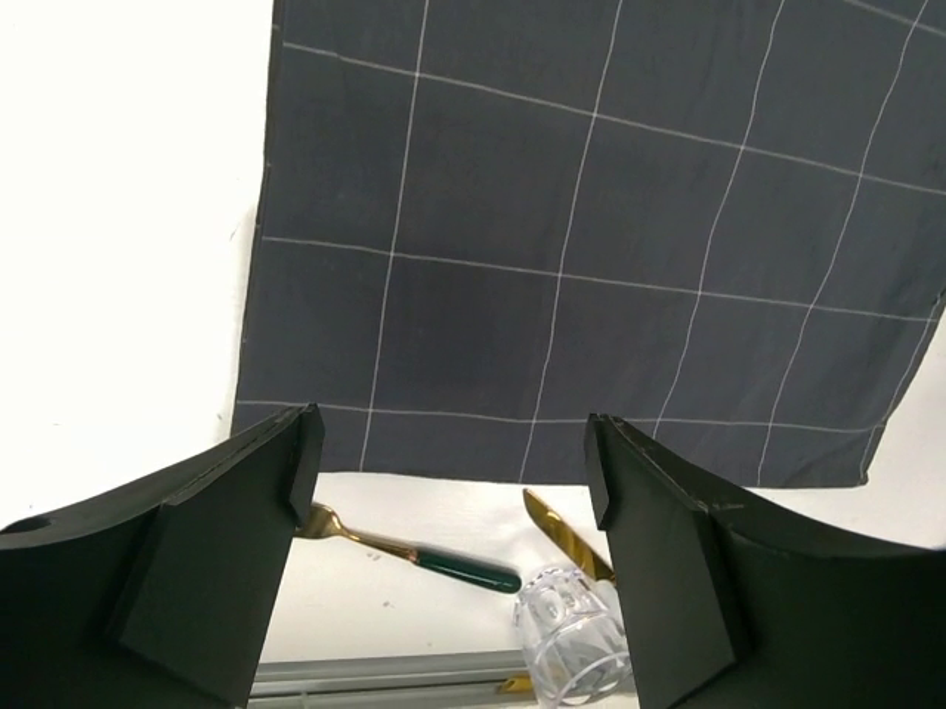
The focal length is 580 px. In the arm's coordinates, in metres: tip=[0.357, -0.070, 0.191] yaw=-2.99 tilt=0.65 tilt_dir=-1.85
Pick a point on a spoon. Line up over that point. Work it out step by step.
Spoon: at (322, 525)
Where the gripper would land: (365, 299)
Error right in the picture ~ -0.031 m
Error up in the picture ~ -0.138 m
Picture right, in the arm's axes = (cos(yaw), sin(yaw)) = (cos(-2.99), sin(-2.99)) = (-0.989, -0.151)
Picture up, in the arm's axes = (-sin(yaw), cos(yaw)) = (0.151, -0.989)
Move = error right * picture right + error up * picture up = -0.031 * (-0.989, -0.151) + (-0.138) * (0.151, -0.989) = (0.010, 0.141) m
Target = tip + move = (0.357, -0.070) + (0.010, 0.141) = (0.367, 0.071) m
Distance to move = sqrt(0.010**2 + 0.141**2) = 0.141 m
Lined up before moving (within 0.02 m)? 0.141 >= 0.02, so no
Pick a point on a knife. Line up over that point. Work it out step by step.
Knife: at (543, 516)
Where the gripper would land: (365, 299)
Error right in the picture ~ 0.113 m
Error up in the picture ~ -0.157 m
Picture right, in the arm's axes = (cos(yaw), sin(yaw)) = (cos(-2.99), sin(-2.99)) = (-0.989, -0.151)
Picture up, in the arm's axes = (-sin(yaw), cos(yaw)) = (0.151, -0.989)
Move = error right * picture right + error up * picture up = 0.113 * (-0.989, -0.151) + (-0.157) * (0.151, -0.989) = (-0.135, 0.138) m
Target = tip + move = (0.357, -0.070) + (-0.135, 0.138) = (0.222, 0.068) m
Distance to move = sqrt((-0.135)**2 + 0.138**2) = 0.193 m
Lined up before moving (within 0.02 m)? 0.193 >= 0.02, so no
